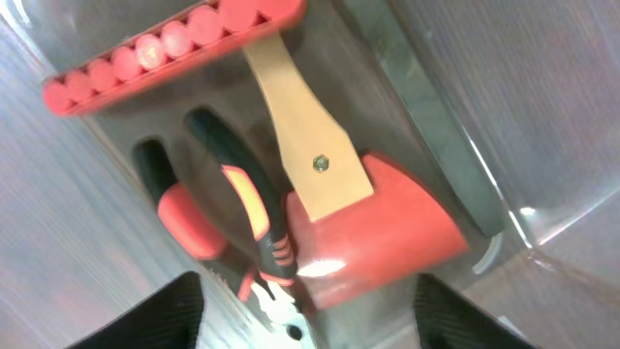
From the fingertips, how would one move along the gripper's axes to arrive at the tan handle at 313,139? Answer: 3mm to the right, 24mm up and 71mm forward in the gripper frame.
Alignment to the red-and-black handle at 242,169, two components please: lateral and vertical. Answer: 28mm to the left and 16mm up to line up with the red-and-black handle at 242,169.
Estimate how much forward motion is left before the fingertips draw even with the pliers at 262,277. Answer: Approximately 50mm.
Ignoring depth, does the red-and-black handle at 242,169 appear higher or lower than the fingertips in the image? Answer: In the image, the red-and-black handle at 242,169 appears higher than the fingertips.
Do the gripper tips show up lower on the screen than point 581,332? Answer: No.
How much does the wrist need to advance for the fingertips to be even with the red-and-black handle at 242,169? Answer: 53mm in the pointing direction.
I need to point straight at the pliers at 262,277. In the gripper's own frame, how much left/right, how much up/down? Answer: To center the pliers at 262,277 on the tool axis, the gripper moves 23mm to the left and 42mm down.
